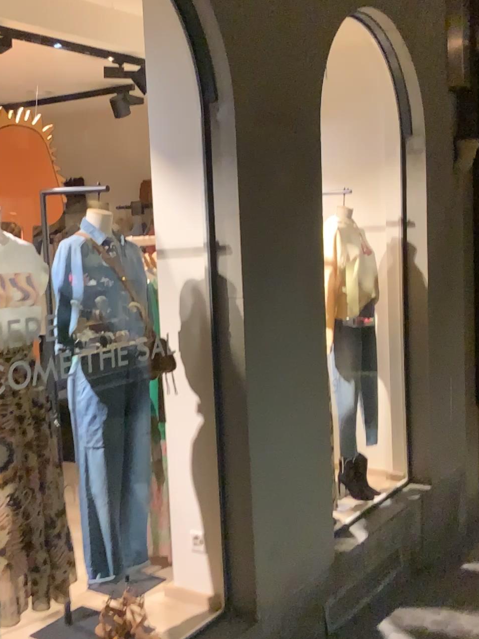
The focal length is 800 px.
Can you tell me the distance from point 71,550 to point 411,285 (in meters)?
2.85

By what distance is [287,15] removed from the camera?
3249 millimetres

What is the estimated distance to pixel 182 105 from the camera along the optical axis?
310 cm

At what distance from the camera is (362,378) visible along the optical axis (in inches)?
191

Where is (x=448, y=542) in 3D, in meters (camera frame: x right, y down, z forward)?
(1.27, 1.36, 4.92)

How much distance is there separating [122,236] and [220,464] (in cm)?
99

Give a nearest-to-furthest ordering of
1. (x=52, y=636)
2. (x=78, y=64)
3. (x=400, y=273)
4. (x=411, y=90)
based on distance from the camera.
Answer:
(x=52, y=636) → (x=78, y=64) → (x=411, y=90) → (x=400, y=273)

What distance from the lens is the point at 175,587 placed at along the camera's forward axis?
11.3 ft

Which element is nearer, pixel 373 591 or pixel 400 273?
pixel 373 591

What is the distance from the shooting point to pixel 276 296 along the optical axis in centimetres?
319

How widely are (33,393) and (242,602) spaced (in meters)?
1.35

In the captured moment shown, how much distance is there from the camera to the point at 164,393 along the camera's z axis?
127 inches

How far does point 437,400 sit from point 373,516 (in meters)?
1.01

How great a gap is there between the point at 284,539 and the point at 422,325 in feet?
6.33

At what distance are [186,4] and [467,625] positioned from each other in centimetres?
301

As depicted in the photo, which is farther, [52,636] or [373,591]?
[373,591]

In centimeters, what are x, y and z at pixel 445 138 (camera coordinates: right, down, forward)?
(123, -109, 485)

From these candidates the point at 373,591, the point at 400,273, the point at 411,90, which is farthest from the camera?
the point at 400,273

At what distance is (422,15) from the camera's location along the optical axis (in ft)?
15.0

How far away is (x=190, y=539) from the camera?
11.0 feet

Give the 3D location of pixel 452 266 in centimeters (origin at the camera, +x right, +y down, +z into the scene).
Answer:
(128, -32, 487)

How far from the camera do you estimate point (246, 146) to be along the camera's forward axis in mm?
3113
